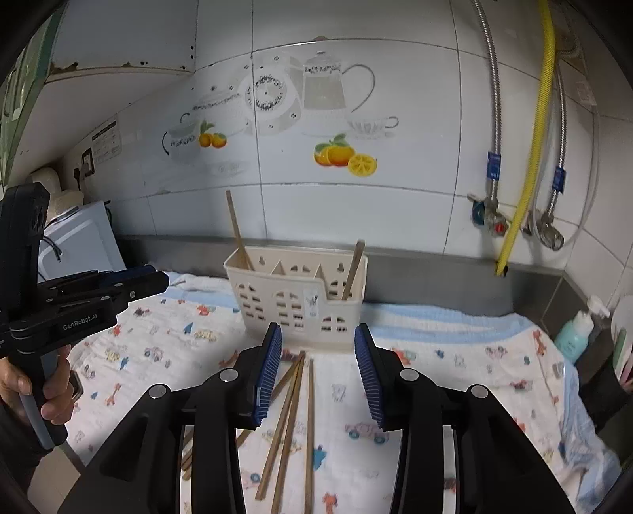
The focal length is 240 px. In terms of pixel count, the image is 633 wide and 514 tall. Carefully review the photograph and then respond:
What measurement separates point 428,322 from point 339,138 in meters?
0.351

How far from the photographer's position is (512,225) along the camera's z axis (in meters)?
0.318

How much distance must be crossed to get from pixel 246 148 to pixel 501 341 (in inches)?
22.69

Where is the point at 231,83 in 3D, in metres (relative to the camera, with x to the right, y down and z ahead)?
(-0.146, -0.321, 0.311)

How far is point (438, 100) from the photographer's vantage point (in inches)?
10.39

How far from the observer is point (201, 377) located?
0.321 metres

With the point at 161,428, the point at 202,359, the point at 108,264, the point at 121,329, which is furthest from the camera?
the point at 108,264

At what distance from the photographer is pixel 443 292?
405 mm

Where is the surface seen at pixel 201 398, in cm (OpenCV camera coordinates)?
(-3.4, 3.8, 5.9)

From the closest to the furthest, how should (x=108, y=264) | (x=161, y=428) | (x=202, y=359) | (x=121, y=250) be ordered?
(x=161, y=428)
(x=202, y=359)
(x=108, y=264)
(x=121, y=250)

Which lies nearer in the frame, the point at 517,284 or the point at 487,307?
the point at 517,284

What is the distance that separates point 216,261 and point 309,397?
337mm

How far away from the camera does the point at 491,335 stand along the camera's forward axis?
0.355 meters

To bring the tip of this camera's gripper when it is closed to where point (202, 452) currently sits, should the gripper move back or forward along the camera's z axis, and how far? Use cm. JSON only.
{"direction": "back", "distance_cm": 8.9}

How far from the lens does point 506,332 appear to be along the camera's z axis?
34.2 centimetres

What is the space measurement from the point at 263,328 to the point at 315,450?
20.5cm

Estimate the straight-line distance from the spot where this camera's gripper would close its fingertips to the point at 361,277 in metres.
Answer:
0.214

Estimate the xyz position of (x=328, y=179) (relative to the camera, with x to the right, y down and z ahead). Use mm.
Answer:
(21, -145, 377)

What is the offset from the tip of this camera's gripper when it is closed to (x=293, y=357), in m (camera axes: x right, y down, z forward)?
(-0.037, 0.102, 0.232)

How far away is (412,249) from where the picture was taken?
0.405m

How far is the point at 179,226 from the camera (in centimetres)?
50.0

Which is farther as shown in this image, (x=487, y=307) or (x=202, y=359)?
(x=487, y=307)

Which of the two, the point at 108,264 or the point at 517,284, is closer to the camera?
the point at 517,284

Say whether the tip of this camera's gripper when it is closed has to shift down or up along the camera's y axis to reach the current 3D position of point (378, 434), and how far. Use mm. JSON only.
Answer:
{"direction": "down", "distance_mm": 170}

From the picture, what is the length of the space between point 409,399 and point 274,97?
417 mm

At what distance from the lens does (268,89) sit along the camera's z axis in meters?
0.311

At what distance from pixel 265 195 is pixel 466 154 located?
1.147ft
